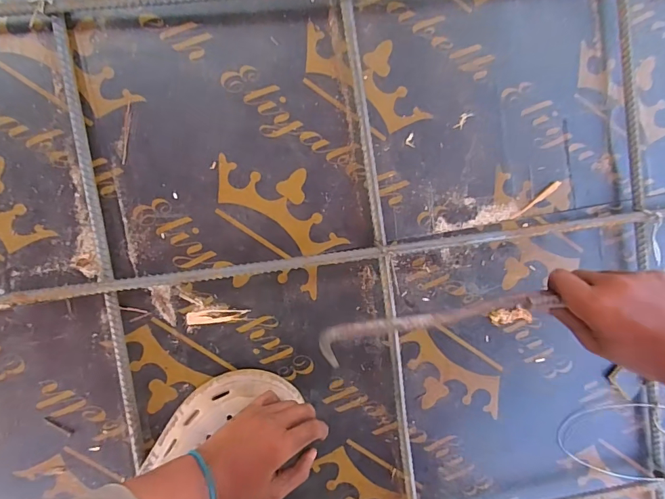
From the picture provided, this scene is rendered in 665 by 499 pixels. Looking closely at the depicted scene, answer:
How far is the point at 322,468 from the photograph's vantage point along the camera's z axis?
20.26 inches

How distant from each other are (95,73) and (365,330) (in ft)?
1.322

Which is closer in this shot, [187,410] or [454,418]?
[187,410]

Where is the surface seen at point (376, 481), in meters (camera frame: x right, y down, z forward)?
(0.054, 0.286, 0.520)

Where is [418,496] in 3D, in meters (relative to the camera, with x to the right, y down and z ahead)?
(0.106, 0.305, 0.523)

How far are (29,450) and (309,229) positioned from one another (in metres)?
0.402

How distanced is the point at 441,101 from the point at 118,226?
397 mm

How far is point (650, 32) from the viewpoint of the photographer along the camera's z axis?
0.516 m

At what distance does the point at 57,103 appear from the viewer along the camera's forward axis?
43.9 centimetres

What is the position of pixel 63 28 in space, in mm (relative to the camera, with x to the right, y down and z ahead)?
(-281, -231, 430)

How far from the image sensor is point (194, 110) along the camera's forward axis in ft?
1.503

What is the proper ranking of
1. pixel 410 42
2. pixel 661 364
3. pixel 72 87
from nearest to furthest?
pixel 661 364 < pixel 72 87 < pixel 410 42

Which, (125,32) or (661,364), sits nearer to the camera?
(661,364)

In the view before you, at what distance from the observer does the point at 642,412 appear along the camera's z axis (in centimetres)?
55.6

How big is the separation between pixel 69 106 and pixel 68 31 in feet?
0.265

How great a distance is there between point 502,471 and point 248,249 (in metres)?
0.426

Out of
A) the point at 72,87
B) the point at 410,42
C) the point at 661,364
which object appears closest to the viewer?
the point at 661,364

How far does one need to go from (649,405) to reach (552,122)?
37.7cm

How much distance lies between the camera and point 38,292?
43.3 cm

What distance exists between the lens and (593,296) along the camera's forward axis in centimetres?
35.6

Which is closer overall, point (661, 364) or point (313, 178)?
point (661, 364)

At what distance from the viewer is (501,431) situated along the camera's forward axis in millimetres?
541

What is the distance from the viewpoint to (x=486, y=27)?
492 mm
